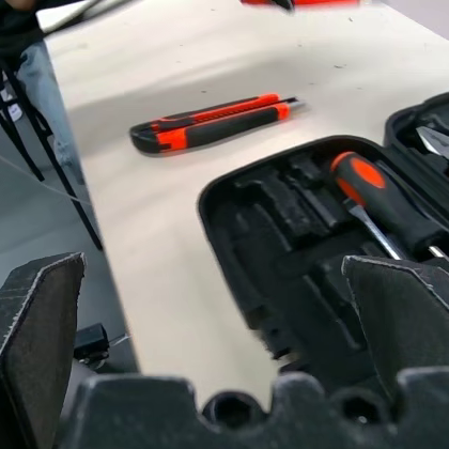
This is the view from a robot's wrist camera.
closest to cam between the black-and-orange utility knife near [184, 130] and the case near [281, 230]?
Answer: the case
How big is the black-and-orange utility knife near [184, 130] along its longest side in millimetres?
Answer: 153mm
